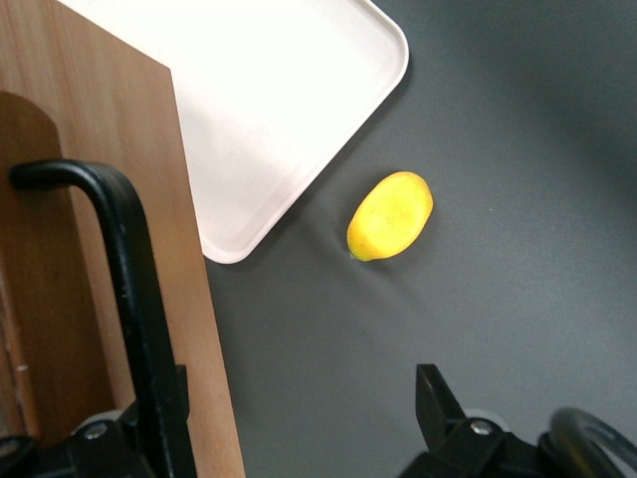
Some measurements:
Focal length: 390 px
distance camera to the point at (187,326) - 18.7 centimetres
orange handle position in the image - no orange handle in this image
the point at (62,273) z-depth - 12.8 centimetres
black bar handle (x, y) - (128,290)
